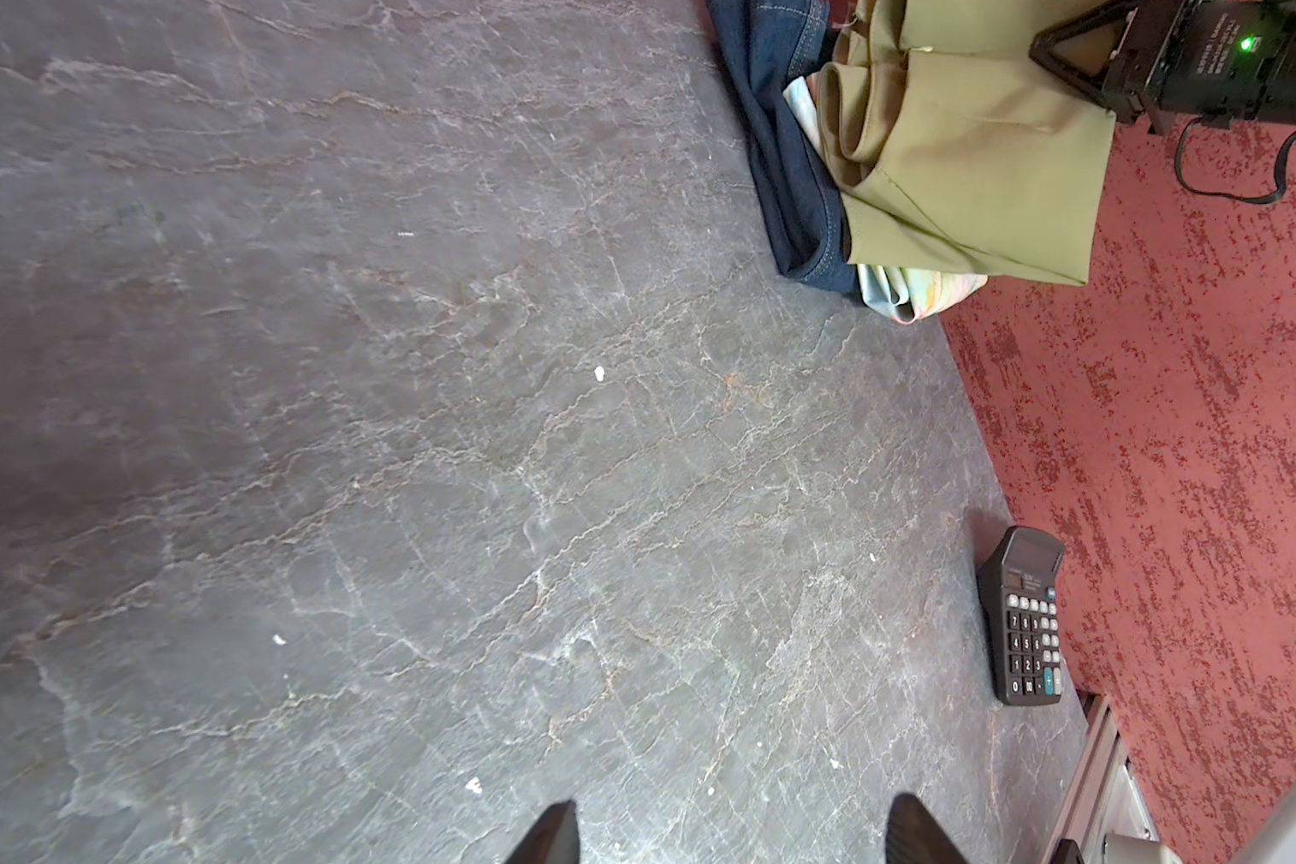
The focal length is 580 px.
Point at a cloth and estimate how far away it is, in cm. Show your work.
Position in the image: (964, 148)
Opposite edges: (821, 137), (1111, 137)
Apparent size = 1111 - 821 = 290 px
True size ≈ 20.8 cm
Depth = focal length * true size / apparent size = 580 * 20.8 / 290 = 41.6 cm
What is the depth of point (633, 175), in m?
0.35
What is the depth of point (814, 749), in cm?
33.4
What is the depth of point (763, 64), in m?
0.42
